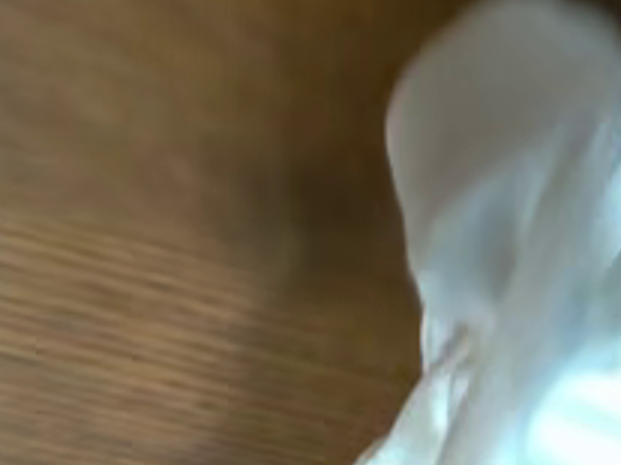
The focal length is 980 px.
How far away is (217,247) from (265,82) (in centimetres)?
2.5

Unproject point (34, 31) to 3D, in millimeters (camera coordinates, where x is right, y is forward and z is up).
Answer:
(-35, 127, 26)

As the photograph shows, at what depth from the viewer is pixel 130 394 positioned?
147mm

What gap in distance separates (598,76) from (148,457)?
87 mm

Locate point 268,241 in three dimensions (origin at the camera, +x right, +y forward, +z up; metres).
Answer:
(-0.006, 0.139, -0.001)

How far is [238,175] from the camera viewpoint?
0.443 feet

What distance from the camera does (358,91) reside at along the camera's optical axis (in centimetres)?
13.1

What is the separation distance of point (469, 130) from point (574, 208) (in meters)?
0.02

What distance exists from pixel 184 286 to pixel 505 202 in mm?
47

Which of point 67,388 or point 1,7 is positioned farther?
point 67,388

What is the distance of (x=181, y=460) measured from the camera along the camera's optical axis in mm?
152

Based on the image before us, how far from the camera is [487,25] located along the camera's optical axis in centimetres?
12.8

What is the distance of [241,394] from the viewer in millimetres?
148

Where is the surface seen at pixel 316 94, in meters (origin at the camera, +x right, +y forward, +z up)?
(0.001, 0.131, 0.018)

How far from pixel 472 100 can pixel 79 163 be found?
5.3 cm

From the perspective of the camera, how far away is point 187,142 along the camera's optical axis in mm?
133

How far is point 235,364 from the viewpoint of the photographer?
0.15 metres

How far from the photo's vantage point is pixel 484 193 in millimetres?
128
